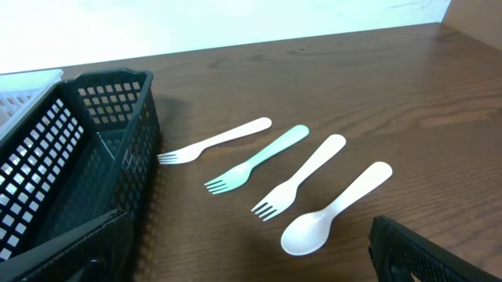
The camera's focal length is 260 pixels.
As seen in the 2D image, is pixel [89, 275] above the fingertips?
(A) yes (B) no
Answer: B
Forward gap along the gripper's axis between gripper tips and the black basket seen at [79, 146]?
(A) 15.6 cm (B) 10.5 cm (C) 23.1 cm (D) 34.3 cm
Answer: C
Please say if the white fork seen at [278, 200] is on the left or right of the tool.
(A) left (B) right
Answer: B
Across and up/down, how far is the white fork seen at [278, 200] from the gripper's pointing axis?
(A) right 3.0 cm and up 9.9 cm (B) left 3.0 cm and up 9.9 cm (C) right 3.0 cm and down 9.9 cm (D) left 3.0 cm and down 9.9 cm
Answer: C
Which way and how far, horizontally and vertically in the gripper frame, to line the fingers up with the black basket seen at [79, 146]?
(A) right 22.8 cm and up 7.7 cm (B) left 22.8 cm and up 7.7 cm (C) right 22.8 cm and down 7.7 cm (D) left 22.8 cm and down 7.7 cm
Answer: D
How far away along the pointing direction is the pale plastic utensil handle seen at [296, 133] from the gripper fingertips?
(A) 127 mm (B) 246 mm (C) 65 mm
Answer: B
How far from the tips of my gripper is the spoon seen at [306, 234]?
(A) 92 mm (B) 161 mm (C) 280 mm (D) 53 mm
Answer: B
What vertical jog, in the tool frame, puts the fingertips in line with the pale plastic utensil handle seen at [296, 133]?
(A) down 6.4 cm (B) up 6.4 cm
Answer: A
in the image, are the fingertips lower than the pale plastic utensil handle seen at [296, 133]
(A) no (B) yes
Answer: B
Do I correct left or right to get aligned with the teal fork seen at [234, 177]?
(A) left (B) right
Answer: A
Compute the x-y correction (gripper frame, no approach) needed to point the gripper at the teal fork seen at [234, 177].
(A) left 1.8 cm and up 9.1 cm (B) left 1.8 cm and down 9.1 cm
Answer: B
